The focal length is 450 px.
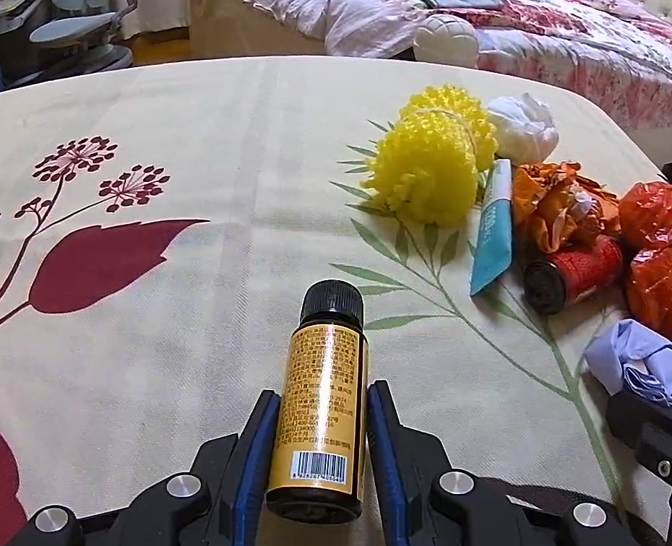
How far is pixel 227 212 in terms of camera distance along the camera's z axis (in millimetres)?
203

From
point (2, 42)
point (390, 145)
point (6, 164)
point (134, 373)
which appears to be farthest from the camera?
point (2, 42)

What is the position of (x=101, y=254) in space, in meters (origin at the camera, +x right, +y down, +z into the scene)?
(-0.104, -0.009, 0.179)

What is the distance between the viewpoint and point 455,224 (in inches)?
8.19

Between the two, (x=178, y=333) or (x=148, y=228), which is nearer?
(x=178, y=333)

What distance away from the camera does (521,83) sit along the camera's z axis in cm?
38.3

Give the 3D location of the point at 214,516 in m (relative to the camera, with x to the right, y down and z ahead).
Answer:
(-0.022, 0.044, 0.070)

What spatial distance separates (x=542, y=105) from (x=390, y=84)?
0.436 ft

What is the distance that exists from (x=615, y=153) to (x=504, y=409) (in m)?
0.279

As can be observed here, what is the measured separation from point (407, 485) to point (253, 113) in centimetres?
26.0

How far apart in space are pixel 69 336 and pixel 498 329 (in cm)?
16.7

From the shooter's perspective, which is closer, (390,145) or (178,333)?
(178,333)

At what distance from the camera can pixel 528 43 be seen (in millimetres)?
643

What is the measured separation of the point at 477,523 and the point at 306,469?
1.67 inches

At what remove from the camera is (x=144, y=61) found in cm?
213.0

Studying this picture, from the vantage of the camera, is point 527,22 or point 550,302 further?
point 527,22

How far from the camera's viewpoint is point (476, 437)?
133 millimetres

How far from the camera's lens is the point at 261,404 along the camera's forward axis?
0.108 m

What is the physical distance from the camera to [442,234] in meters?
0.202

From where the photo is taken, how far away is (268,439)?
0.317 ft

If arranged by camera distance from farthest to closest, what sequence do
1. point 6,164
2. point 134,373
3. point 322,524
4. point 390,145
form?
point 6,164 > point 390,145 > point 134,373 > point 322,524

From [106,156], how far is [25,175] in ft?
0.189

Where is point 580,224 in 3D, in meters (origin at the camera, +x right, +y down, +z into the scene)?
(0.103, -0.021, 0.166)
